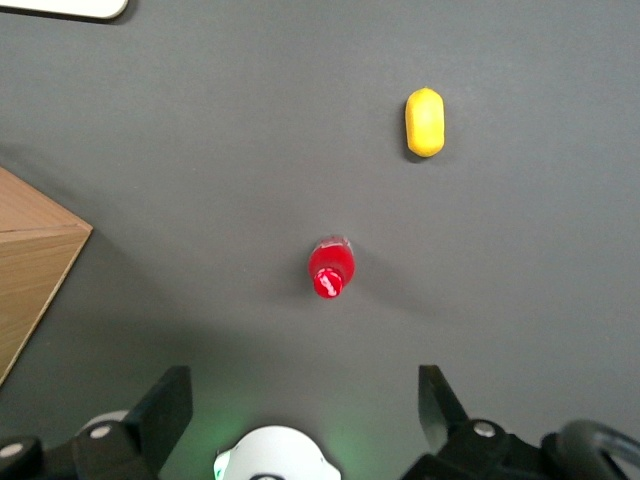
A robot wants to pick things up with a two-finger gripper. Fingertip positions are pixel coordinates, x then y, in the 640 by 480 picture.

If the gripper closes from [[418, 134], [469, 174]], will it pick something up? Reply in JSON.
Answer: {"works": false, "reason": "finger_hits_object"}

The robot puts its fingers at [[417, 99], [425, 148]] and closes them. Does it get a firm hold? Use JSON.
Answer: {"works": false, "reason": "too_narrow"}

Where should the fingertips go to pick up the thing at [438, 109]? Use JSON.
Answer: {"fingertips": [[397, 126], [445, 122]]}

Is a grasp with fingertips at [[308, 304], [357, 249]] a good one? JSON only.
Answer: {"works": true}

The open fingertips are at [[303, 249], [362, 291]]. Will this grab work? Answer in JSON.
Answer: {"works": true}

